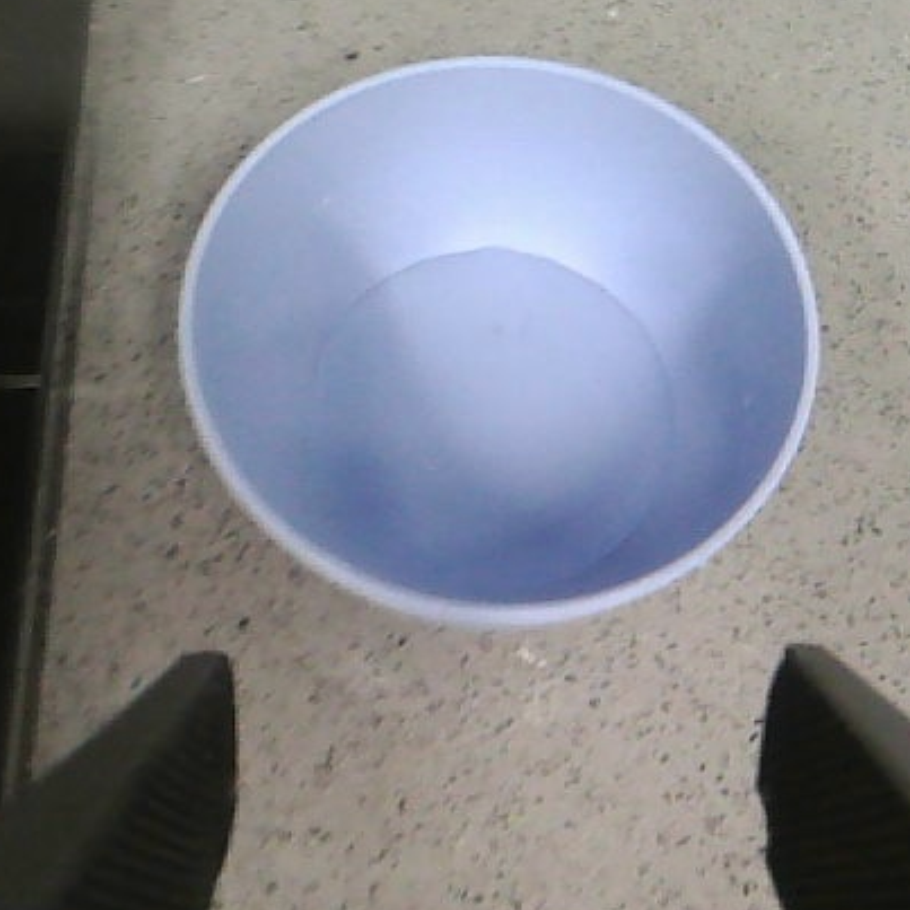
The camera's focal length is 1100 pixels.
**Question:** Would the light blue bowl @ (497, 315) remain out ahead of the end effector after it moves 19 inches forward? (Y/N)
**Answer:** N.

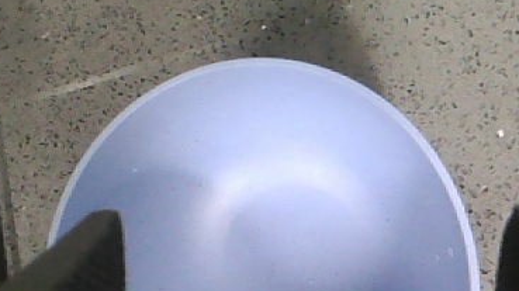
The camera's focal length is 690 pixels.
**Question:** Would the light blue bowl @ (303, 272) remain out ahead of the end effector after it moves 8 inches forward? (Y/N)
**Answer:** N.

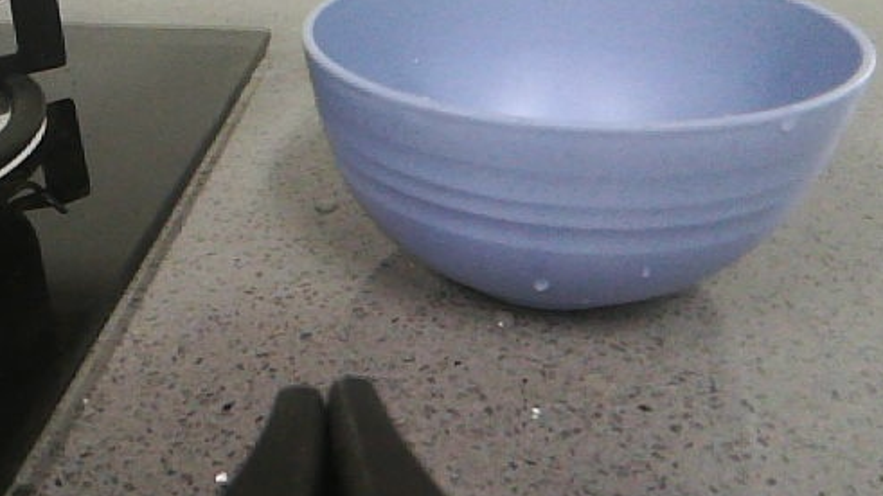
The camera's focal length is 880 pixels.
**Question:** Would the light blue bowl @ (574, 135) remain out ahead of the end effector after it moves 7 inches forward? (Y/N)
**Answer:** N.

